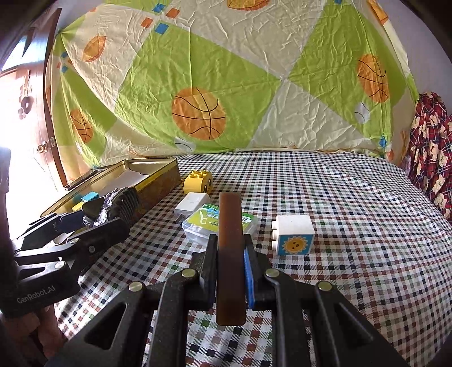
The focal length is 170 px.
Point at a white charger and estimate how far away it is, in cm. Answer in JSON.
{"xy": [192, 205], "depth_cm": 23.9}
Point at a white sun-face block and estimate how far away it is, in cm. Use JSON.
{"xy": [294, 234], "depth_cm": 15.6}
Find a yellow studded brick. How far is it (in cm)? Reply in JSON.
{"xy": [198, 181], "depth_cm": 27.1}
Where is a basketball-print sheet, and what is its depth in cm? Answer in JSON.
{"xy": [226, 85], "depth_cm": 39.1}
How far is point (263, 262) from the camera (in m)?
0.089
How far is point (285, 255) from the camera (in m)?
0.170
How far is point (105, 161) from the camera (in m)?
0.549
